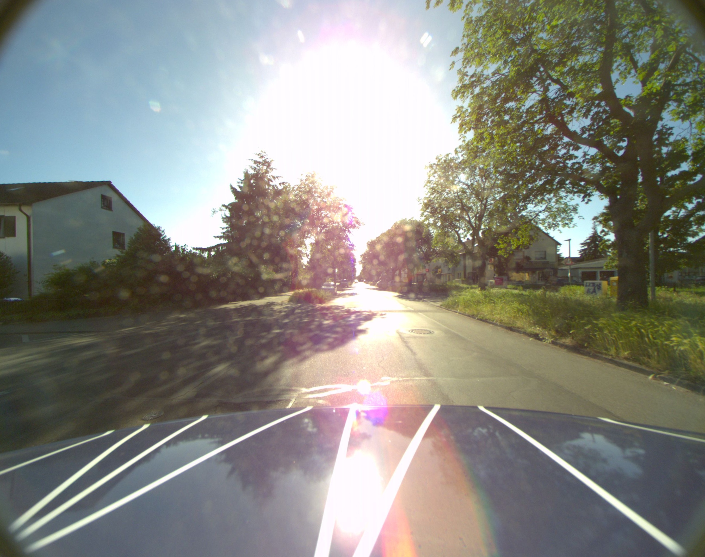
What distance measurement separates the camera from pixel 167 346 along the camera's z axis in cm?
661

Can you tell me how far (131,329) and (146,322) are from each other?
108cm

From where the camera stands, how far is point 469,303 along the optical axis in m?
11.8

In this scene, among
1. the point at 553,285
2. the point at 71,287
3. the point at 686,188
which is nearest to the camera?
the point at 71,287

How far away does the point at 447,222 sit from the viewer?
1574 cm

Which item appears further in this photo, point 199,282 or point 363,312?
point 199,282

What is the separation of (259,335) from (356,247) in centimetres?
3500

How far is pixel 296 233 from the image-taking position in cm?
2335

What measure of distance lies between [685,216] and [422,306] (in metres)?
14.8

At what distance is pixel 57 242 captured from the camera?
49.8 feet

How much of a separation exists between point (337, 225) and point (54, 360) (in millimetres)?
22634

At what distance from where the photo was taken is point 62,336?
337 inches

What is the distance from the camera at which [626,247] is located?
689cm

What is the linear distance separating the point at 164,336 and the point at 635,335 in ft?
38.9

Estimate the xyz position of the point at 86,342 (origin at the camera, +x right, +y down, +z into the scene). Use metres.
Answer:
(-8.07, 1.85, 7.48)

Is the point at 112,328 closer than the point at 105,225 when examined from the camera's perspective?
Yes

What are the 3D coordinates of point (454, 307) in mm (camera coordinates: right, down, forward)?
(5189, 1337, 12783)

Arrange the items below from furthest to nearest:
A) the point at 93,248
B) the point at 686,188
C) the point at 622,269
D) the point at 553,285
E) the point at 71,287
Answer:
the point at 553,285 → the point at 93,248 → the point at 686,188 → the point at 71,287 → the point at 622,269

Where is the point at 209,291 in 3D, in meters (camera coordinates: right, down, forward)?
(-8.90, 0.63, 15.24)

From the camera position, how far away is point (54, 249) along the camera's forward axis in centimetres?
1500

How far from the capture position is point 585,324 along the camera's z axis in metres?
5.54

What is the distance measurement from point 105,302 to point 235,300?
761 cm

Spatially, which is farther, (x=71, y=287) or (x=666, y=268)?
(x=666, y=268)
